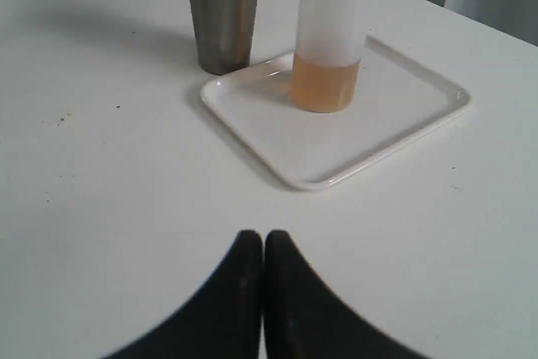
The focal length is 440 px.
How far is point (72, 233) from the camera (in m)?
0.34
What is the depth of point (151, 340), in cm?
6.8
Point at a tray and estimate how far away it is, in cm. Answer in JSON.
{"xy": [317, 147], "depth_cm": 43.8}
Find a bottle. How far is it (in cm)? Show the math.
Pixel: (330, 34)
Edges: (295, 51), (360, 58)
Apparent size = √((360 − 295)² + (58 − 51)²) = 65 px
Real size ≈ 6.5 cm
Depth = focal length × real size / apparent size = 440 × 6.5 / 65 = 44.0 cm
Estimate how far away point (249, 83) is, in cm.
51.1
